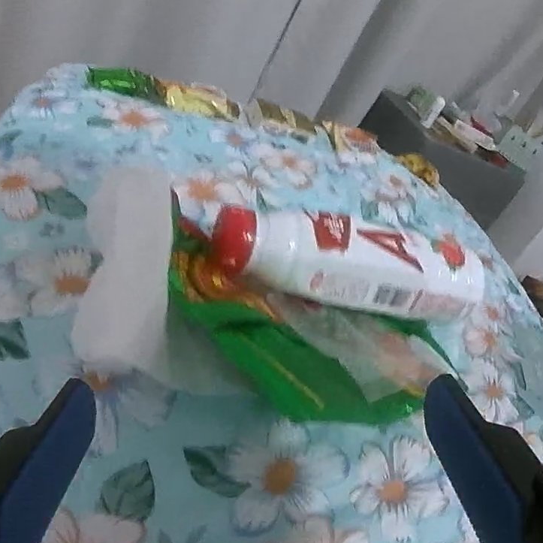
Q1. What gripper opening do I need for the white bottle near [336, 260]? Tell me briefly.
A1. That'd be about 5.6cm.

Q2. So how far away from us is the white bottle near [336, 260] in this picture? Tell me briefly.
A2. I'd say 27.5cm.

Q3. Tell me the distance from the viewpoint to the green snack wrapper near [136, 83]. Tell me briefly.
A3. 47.0cm.

